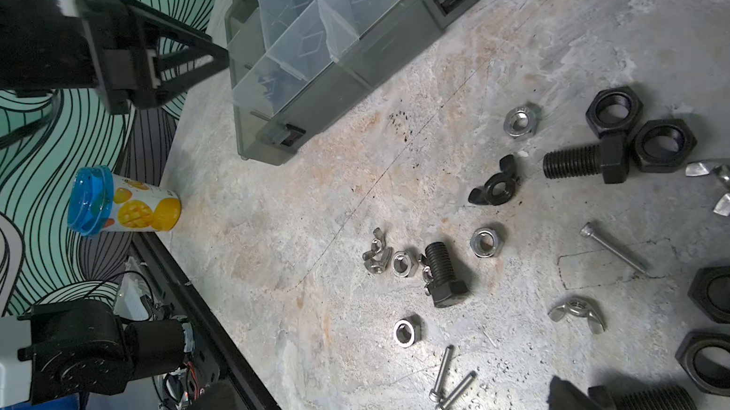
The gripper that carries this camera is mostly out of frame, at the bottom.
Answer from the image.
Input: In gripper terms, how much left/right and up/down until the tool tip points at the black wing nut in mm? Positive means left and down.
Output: [-72, -17]
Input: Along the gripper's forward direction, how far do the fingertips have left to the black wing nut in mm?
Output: 131
